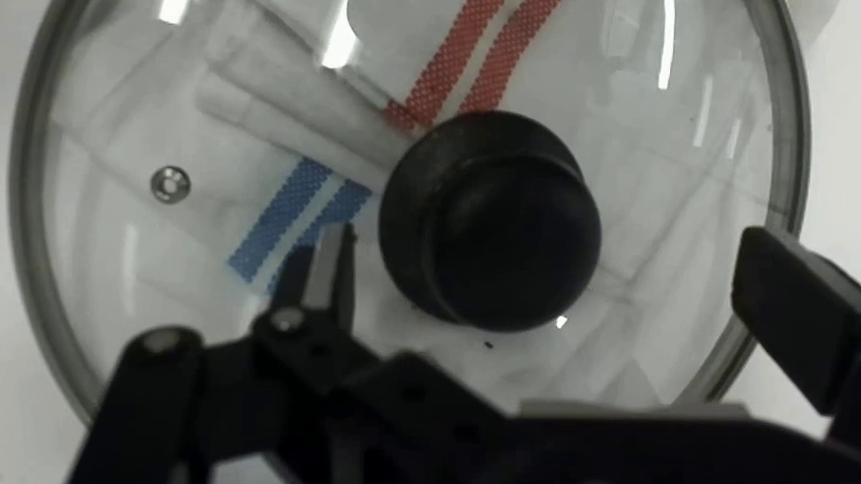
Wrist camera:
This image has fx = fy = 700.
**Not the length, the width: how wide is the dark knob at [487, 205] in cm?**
5.4 cm

